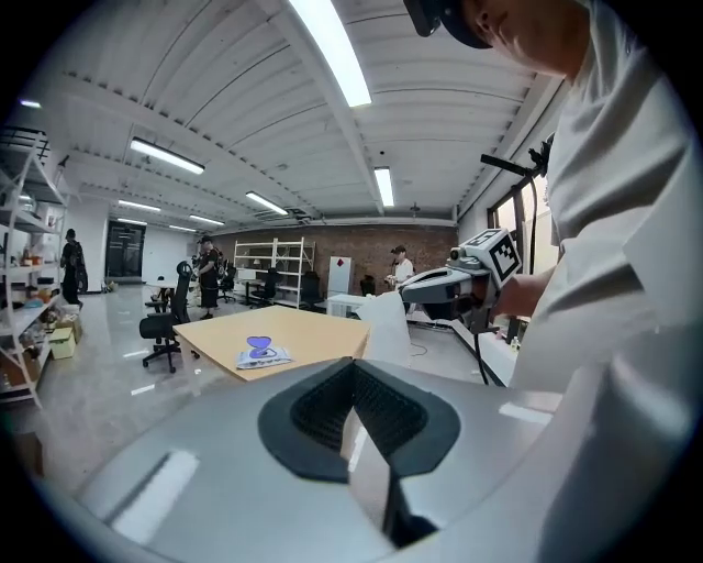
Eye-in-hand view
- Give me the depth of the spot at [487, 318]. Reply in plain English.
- From where the picture was taken, the spot at [487, 318] is about 0.22 m away.
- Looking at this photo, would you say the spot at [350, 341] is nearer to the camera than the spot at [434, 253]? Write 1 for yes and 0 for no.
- 1
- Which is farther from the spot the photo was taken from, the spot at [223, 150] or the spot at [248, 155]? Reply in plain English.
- Measured from the camera, the farther of the spot at [223, 150] and the spot at [248, 155] is the spot at [248, 155].
